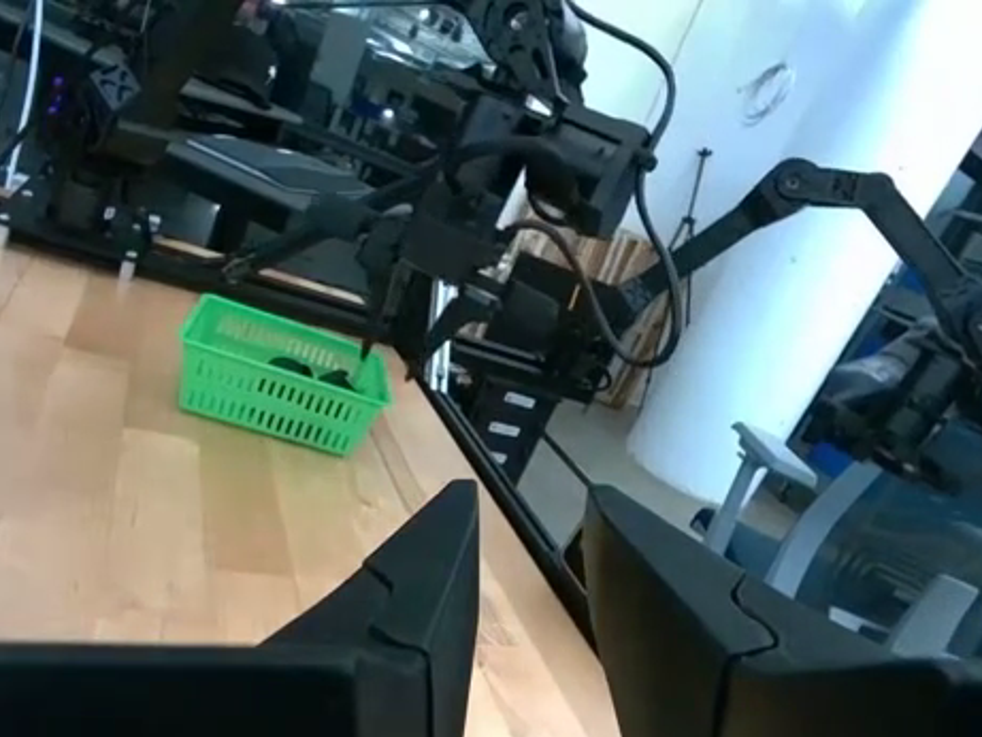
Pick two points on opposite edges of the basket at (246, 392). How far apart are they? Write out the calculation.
Physical span ≈ 14.4 cm
Edge pixels: (184, 348), (379, 411)
Apparent span = √((379 - 184)² + (411 - 348)²) = 205 px
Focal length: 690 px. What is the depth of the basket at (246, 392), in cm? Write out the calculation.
Depth = focal length · physical span / apparent span = 690 · 14.4 / 205 = 48.5 cm
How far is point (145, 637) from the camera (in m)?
0.30
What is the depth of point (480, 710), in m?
0.34
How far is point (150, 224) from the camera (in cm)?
69.3
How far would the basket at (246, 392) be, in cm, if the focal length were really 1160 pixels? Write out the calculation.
Depth = focal length · physical span / apparent span = 1160 · 14.4 / 205 = 81.5 cm
